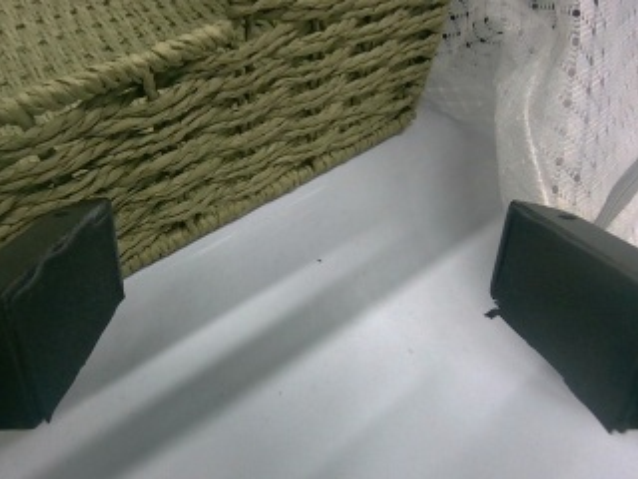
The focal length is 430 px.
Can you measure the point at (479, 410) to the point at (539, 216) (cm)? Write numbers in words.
seven centimetres
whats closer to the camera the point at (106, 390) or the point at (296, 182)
the point at (106, 390)
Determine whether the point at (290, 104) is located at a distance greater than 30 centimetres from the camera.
no
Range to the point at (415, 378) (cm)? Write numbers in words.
thirteen centimetres
